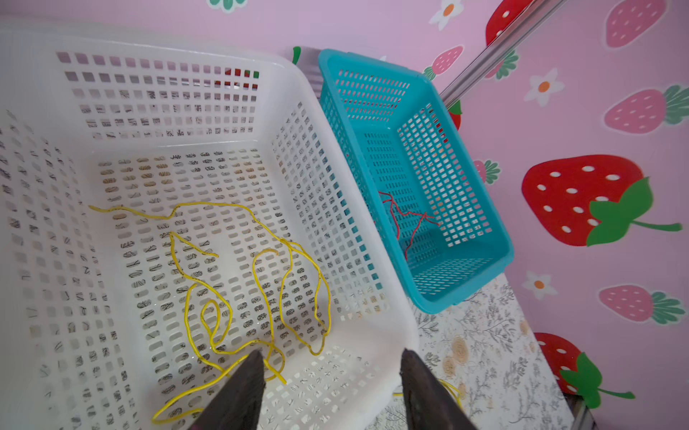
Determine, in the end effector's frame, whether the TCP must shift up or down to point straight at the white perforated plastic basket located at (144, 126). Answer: It's up in the gripper's frame.
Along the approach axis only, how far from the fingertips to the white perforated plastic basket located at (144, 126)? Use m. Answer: Close to 0.213m.
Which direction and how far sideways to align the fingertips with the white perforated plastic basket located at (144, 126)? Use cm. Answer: Best guess: 19.6cm left.
